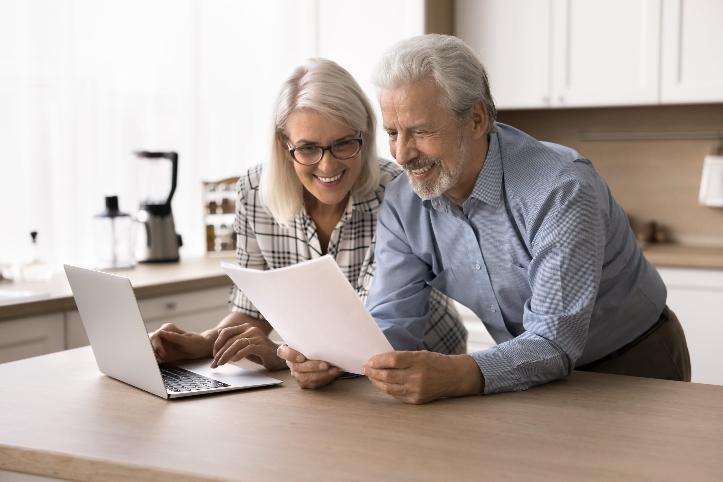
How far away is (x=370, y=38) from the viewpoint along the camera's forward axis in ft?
11.2

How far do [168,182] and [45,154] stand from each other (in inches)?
22.7

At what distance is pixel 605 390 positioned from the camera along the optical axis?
1177 millimetres

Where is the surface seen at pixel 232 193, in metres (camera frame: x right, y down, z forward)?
(-0.60, -0.22, 3.28)

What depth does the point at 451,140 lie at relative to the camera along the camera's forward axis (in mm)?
1339

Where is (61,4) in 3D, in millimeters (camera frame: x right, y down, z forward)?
(-1139, -901, 2689)

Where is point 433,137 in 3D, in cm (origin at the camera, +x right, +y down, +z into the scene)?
(13, -19, 133)

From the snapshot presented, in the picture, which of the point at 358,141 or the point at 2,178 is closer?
the point at 358,141

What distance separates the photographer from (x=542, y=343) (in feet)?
3.90

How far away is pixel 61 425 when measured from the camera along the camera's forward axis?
1.04 m

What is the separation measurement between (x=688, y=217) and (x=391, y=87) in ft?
8.40

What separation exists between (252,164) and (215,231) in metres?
0.47

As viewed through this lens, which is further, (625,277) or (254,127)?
(254,127)

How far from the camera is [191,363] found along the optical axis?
4.73 ft

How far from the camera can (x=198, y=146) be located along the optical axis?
334 centimetres

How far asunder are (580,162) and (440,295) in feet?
1.95

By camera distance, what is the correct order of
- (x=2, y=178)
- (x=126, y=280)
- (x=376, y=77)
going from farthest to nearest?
(x=2, y=178) > (x=376, y=77) > (x=126, y=280)

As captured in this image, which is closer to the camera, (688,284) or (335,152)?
(335,152)

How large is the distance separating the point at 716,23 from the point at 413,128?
2.21 m

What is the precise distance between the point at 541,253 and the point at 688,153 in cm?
251

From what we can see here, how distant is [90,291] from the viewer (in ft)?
4.12

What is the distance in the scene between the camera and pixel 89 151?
112 inches

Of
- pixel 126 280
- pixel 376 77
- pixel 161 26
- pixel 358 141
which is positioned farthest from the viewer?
pixel 161 26
